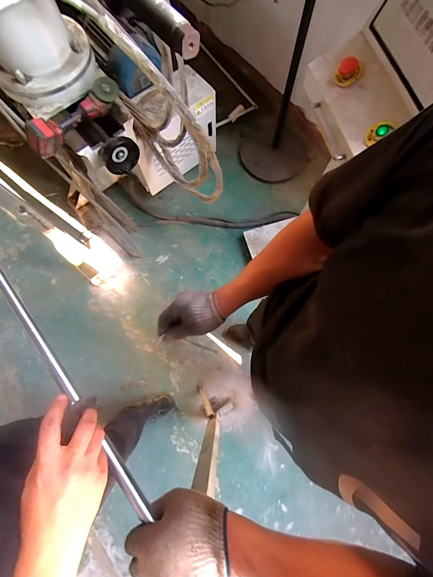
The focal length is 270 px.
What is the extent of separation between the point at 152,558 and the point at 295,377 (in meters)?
0.291

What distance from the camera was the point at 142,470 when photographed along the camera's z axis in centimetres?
132.3

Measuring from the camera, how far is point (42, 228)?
977mm

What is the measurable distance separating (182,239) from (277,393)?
1418 millimetres

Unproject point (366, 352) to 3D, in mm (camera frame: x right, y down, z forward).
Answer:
(125, 54, 222)

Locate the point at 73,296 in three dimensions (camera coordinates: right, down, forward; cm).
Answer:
(-87.0, 4.7, 161.8)

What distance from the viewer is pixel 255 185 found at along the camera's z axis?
68.94 inches

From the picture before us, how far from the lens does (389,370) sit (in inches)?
8.06

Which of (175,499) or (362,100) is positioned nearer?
(175,499)

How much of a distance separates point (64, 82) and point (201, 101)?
0.644 m

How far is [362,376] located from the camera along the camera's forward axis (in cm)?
22.3

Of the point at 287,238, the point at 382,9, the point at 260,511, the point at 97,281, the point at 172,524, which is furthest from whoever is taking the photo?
the point at 97,281

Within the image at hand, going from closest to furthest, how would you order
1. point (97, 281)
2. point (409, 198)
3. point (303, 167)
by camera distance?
point (409, 198) → point (97, 281) → point (303, 167)

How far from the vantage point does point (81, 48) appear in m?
1.124

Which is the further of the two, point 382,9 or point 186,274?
point 186,274

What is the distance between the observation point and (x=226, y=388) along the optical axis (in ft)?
4.625

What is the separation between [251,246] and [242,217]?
0.851ft

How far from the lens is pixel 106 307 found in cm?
153.7

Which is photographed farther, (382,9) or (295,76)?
(295,76)

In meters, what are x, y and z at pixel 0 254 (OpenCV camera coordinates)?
(-1.379, -0.216, 1.703)

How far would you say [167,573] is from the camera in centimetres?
32.5

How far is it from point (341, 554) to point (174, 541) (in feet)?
0.665

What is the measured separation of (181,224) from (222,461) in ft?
4.372
